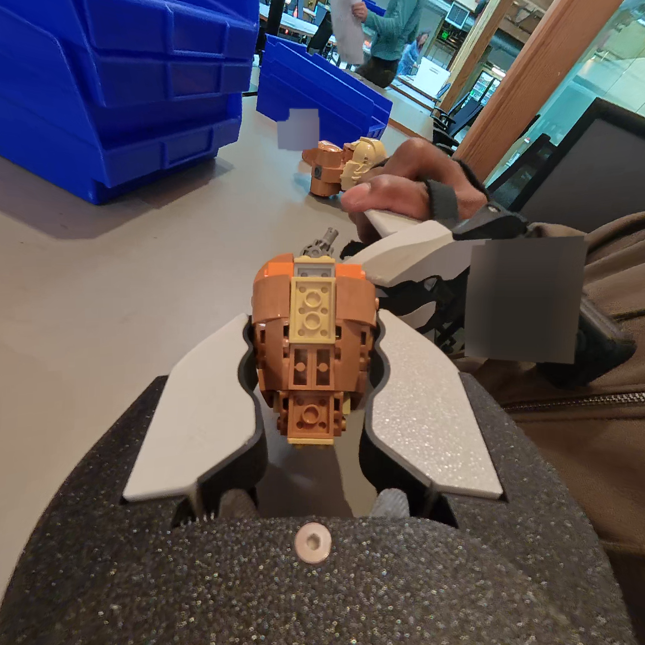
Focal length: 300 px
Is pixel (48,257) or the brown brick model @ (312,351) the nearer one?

The brown brick model @ (312,351)

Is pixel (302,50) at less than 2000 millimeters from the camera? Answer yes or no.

Yes

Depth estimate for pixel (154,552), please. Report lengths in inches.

1.8 inches

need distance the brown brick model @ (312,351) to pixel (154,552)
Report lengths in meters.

0.068 meters

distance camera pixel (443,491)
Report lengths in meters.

0.060 meters

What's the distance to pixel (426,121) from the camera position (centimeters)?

208.9 centimeters

